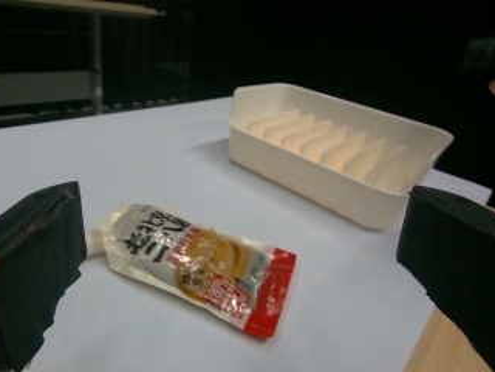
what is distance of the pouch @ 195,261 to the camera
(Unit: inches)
approximately 9.8 in

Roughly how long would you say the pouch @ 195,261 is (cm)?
approximately 15.1 cm

